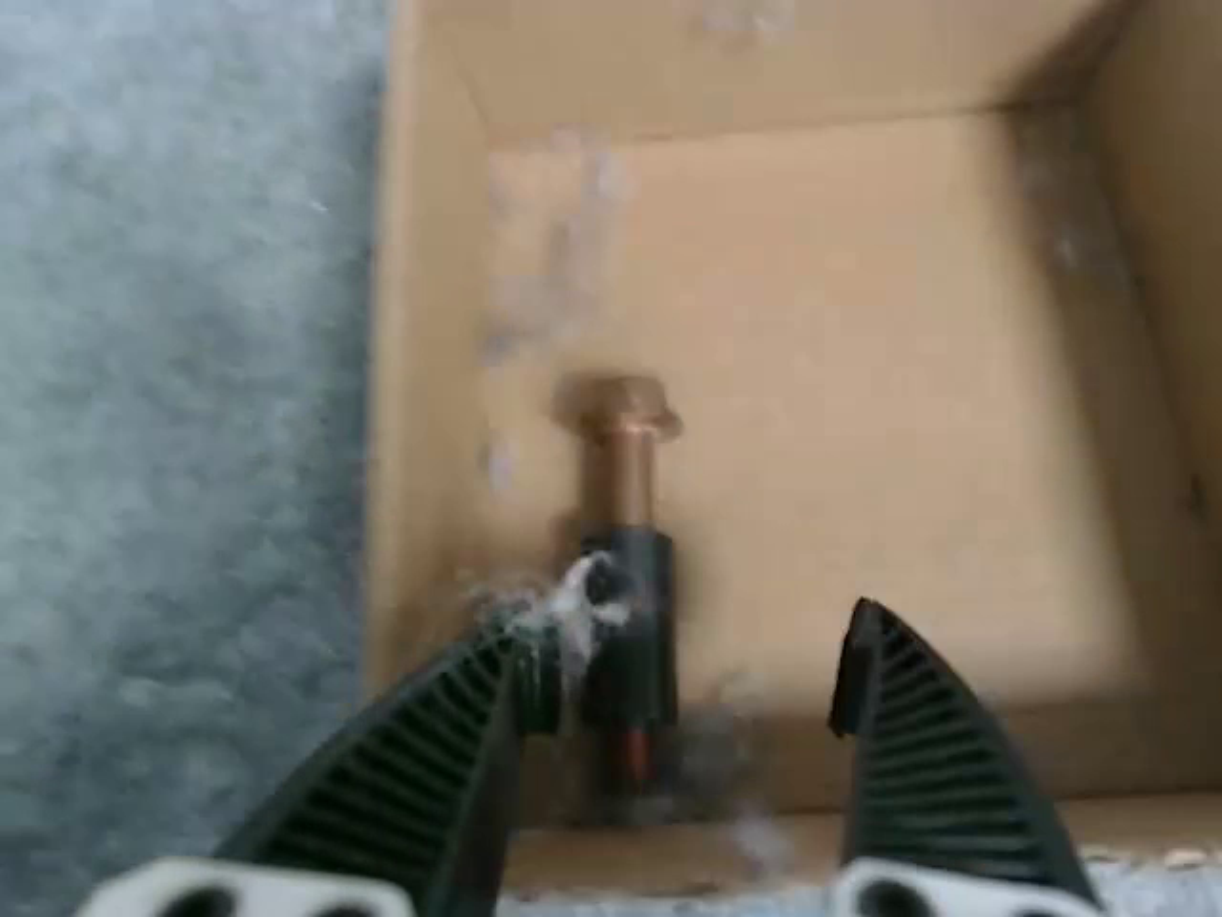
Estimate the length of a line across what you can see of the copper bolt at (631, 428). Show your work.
Physical size ≈ 3.2 cm
Edges: (631, 377), (631, 524)
Size in the image = 524 - 377 = 147 px
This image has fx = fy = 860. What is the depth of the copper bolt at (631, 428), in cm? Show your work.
Distance from the camera = focal length · physical size / size in the image = 860 · 3.2 / 147 = 18.7 cm
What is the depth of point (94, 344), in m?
0.209
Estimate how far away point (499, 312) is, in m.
0.202
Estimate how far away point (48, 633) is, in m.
0.183
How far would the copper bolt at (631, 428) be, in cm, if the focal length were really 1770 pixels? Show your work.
Distance from the camera = focal length · physical size / size in the image = 1770 · 3.2 / 147 = 38.5 cm
